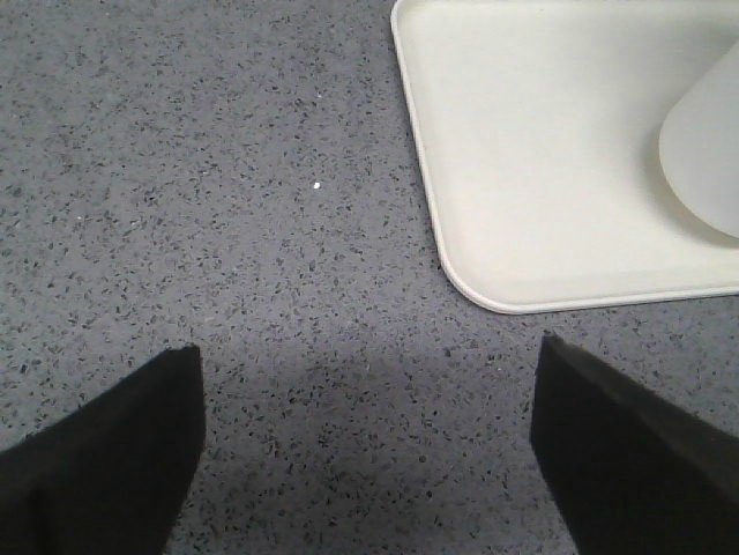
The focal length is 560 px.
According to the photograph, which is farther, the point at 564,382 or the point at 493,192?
the point at 493,192

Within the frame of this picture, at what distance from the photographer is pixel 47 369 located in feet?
0.780

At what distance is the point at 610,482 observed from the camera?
0.087 meters

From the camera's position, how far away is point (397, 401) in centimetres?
24.8

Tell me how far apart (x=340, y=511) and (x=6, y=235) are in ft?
0.636

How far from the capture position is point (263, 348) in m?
0.252

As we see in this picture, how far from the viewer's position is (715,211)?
0.261 meters

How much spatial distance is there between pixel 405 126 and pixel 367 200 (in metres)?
0.055

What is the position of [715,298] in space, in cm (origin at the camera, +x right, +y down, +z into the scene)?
(17.5, 2.4, 29.0)

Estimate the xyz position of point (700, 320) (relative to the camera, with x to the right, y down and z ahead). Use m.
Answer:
(0.163, 0.034, 0.283)

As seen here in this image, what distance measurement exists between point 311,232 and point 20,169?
0.145 m

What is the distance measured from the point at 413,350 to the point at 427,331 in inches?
0.47

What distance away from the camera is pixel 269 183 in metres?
0.292

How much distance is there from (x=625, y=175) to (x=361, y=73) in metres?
0.160

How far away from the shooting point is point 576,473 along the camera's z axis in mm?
96

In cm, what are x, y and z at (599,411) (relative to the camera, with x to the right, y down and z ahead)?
(3.6, 2.5, 9.0)

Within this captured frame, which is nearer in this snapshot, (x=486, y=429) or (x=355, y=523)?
(x=355, y=523)

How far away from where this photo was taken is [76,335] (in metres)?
0.245

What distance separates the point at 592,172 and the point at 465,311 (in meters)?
0.116

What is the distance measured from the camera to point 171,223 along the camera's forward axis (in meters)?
0.275

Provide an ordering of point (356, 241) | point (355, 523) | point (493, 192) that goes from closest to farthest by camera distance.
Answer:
point (355, 523), point (356, 241), point (493, 192)

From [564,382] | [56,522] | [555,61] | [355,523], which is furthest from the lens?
[555,61]

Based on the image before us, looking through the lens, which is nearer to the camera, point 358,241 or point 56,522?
point 56,522
